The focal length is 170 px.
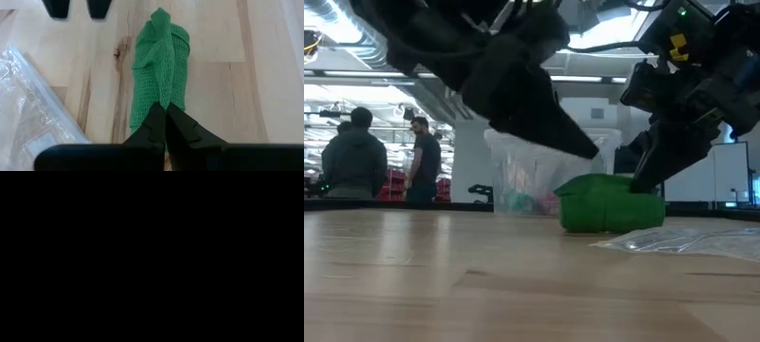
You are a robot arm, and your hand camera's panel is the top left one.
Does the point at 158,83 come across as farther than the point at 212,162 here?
Yes

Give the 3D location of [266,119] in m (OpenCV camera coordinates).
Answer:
(0.095, 0.028, 0.138)

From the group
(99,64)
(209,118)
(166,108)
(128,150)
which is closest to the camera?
(128,150)

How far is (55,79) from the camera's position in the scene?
0.169 meters

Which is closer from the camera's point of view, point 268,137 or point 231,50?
point 268,137

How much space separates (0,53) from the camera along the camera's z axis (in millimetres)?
186

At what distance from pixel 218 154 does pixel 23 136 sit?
0.578 feet

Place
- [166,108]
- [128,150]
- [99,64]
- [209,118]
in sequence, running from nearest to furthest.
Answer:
[128,150] → [166,108] → [209,118] → [99,64]

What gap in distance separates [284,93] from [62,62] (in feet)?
0.707

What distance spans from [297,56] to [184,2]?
12.2cm

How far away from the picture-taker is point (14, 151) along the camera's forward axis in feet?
0.475

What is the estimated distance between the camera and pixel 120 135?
144mm

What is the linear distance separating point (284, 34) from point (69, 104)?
221 millimetres

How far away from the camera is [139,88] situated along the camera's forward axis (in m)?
0.126

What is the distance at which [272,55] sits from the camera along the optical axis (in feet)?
0.508

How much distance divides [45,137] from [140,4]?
170mm

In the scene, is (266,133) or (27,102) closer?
(266,133)

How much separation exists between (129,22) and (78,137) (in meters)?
0.129

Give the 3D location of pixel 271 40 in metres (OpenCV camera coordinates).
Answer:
(0.115, -0.043, 0.160)

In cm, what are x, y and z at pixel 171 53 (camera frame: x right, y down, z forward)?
(1.5, -2.5, 12.5)

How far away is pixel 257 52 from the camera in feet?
0.516

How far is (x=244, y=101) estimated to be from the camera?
14.4 cm

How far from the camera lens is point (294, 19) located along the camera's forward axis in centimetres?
16.4
